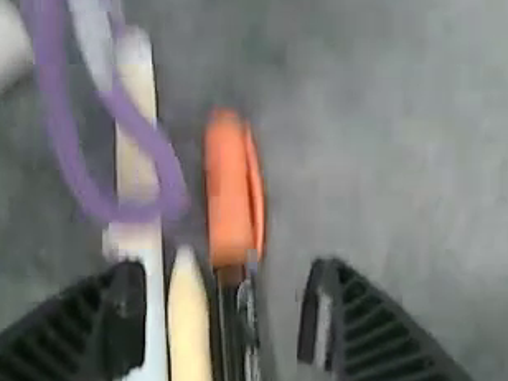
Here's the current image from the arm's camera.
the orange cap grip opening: 0.017 metres
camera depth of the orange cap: 0.212 metres
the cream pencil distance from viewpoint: 0.193 metres
